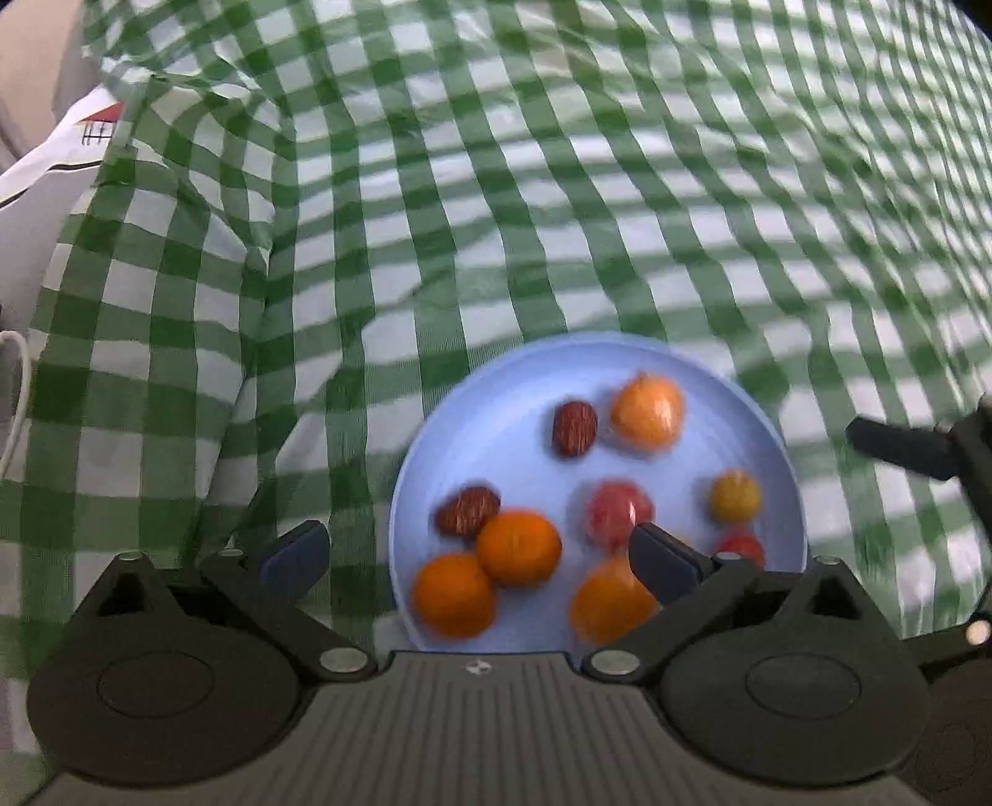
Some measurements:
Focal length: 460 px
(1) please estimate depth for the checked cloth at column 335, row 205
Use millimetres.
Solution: 341mm
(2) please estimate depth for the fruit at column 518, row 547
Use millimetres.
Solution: 187mm
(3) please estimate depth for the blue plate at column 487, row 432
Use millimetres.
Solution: 233mm
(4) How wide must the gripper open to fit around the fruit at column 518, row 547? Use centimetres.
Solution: 4cm
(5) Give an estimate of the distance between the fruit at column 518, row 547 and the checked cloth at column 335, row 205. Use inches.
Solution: 12in
